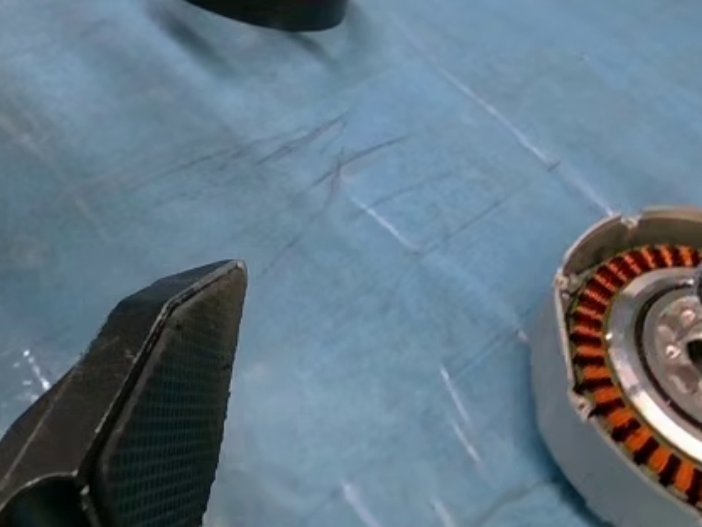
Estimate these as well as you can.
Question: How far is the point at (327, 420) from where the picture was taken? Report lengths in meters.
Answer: 0.175 m

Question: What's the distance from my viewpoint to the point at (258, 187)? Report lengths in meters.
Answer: 0.221 m

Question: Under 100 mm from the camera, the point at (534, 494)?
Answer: no

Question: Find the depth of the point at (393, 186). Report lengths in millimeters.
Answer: 229 mm

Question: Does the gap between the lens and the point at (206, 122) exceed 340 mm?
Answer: no

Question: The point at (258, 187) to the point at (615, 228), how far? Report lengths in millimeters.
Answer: 112 mm

